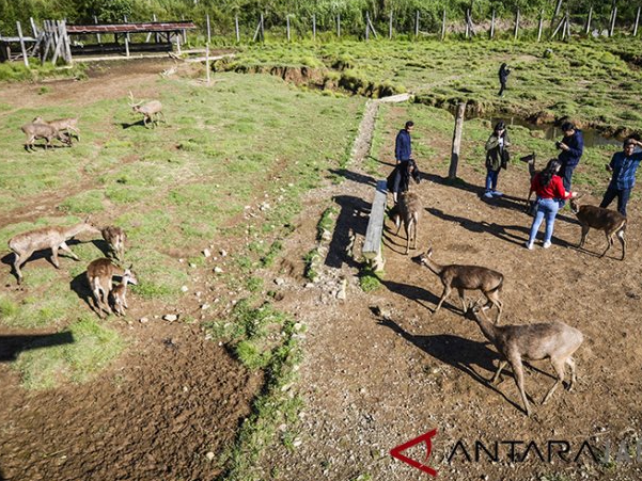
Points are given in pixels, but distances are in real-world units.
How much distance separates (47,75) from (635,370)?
1407 inches

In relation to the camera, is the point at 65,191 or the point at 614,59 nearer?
the point at 65,191

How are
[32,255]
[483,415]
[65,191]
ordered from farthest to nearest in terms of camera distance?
[65,191]
[32,255]
[483,415]

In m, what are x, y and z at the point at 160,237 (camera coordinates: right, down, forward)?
(-3.99, -0.08, 11.88)

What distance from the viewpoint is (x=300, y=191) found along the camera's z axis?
14.9 metres

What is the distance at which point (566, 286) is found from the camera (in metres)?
10.0

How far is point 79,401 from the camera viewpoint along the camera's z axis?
728 cm

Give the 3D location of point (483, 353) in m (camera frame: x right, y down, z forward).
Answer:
(2.85, 1.98, 8.24)

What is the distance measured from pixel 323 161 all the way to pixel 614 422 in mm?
12780

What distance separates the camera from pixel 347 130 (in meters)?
21.7

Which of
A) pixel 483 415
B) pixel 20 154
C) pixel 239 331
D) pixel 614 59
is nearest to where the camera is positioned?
pixel 483 415

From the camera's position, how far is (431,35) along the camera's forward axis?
207ft

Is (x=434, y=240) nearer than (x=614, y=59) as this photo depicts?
Yes

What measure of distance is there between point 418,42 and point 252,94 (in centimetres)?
3923

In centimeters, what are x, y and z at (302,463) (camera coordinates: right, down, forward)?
(-24, 300, 636)

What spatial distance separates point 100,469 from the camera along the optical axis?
6.29m

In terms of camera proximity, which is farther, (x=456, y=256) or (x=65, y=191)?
(x=65, y=191)

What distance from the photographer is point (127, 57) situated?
132ft

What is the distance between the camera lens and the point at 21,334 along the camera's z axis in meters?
8.51

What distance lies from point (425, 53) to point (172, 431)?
165 ft

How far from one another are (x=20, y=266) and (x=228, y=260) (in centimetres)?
445

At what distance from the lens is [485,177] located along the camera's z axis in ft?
54.0

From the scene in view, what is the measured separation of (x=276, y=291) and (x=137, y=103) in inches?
678
